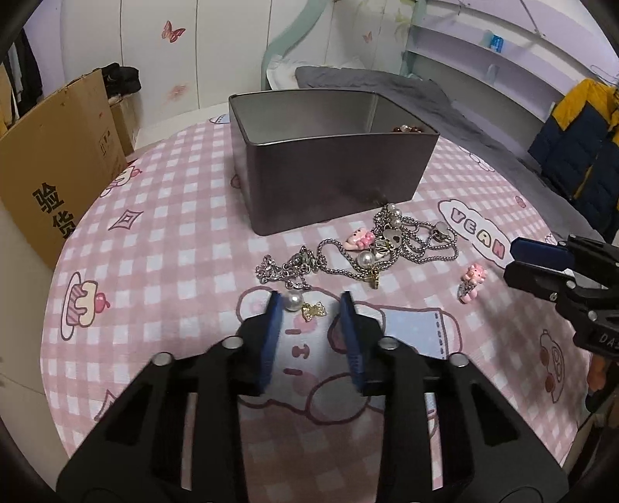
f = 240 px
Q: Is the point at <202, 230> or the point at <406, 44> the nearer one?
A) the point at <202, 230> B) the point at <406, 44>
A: A
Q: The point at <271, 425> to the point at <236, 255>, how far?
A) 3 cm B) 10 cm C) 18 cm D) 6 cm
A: B
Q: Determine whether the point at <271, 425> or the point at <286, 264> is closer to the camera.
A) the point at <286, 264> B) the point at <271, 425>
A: B
